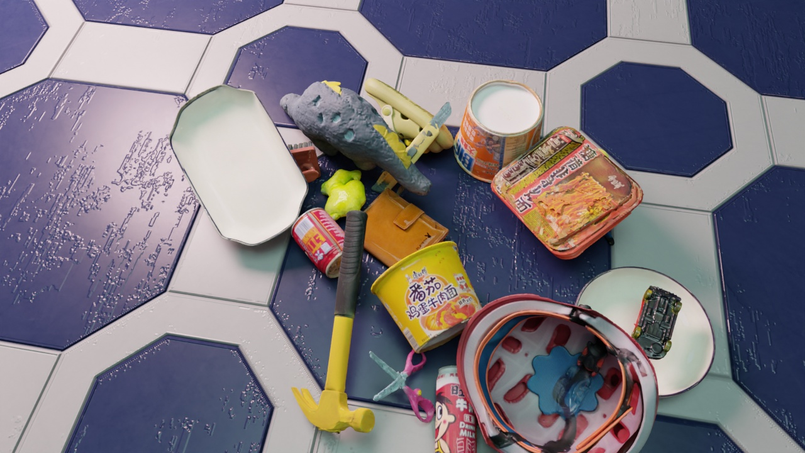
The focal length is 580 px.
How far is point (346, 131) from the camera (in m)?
0.892
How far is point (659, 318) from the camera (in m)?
0.768
